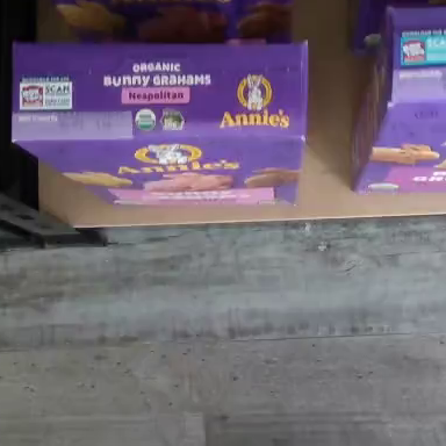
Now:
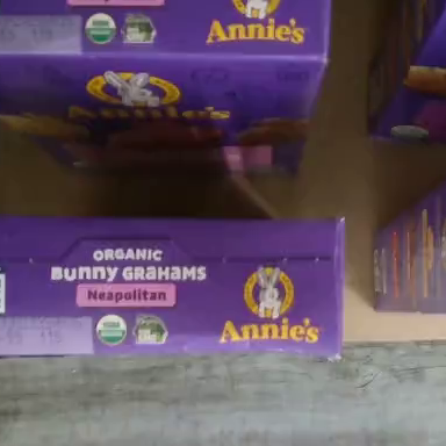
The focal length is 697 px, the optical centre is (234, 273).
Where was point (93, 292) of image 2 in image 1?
[133, 94]
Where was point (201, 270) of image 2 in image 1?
[208, 78]
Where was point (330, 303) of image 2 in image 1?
[298, 99]
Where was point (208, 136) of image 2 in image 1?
[216, 26]
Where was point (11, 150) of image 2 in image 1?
hidden
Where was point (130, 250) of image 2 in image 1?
[159, 65]
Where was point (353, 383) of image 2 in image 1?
[339, 268]
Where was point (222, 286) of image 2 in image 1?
[222, 89]
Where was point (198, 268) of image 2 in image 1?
[205, 77]
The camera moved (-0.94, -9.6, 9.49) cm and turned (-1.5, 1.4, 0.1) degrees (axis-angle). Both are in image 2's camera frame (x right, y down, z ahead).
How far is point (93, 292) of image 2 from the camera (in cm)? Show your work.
Match in image 1: (133, 94)
Lens distortion: small
Corrected for the turn = (133, 94) rotated by (1.5, -1.4, -0.1) degrees = (114, 74)
Disparity in y = 74 − 292 = -218 px
Pixels from centre = 74 − 273 = -199 px
Depth = (focal length × move down − pixels from centre × move ahead) / disparity = (697 × (-9.6) − (-199) × 9.49) / (-218) = (-6691.2 − (-1888.51)) / (-218) = -4802.69 / (-218) = 22.0 cm
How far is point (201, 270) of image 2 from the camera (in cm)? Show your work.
Match in image 1: (208, 78)
Lens distortion: small
Corrected for the turn = (208, 78) rotated by (1.5, -1.4, -0.1) degrees = (190, 58)
Disparity in y = 58 − 270 = -212 px
Pixels from centre = 58 − 273 = -215 px
Depth = (focal length × move down − pixels from centre × move ahead) / disparity = (697 × (-9.6) − (-215) × 9.49) / (-212) = (-6691.2 − (-2040.35)) / (-212) = -4650.85 / (-212) = 21.9 cm
